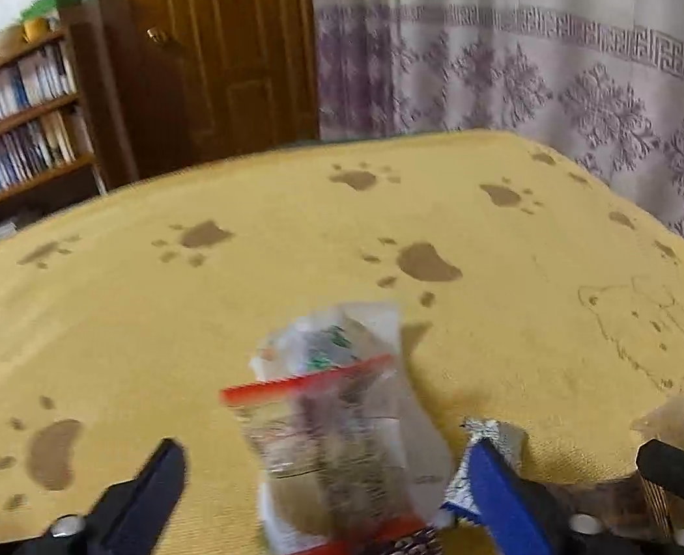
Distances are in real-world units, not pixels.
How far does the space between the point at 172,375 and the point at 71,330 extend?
0.096 meters

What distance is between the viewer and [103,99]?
1.247 metres

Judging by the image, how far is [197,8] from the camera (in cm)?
121.2

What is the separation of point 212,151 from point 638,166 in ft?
5.013

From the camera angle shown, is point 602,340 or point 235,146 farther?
point 235,146

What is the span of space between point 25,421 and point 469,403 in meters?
0.238

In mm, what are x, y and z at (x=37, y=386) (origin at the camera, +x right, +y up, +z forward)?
(-181, -58, 181)

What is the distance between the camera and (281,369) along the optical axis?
0.520 ft

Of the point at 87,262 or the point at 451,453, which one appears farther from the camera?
the point at 87,262

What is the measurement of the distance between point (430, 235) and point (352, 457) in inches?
7.89

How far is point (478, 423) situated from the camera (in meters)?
0.154

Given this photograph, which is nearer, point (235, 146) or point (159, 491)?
point (159, 491)

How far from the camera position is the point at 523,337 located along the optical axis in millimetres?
205

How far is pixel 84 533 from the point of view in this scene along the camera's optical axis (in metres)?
0.056

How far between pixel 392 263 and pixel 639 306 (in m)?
0.180

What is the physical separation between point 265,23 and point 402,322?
1.544 m

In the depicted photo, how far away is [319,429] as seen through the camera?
118mm

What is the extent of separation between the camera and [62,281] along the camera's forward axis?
0.262 m

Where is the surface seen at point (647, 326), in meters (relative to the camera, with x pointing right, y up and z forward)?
(0.203, -0.023, 0.208)

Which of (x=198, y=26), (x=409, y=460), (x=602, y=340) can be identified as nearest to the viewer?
(x=409, y=460)

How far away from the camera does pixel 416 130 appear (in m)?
1.023

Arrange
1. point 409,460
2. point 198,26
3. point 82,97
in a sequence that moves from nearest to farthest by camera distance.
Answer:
point 409,460 < point 82,97 < point 198,26

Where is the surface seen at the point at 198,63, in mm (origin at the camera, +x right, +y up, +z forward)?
(-540, 860, 1343)
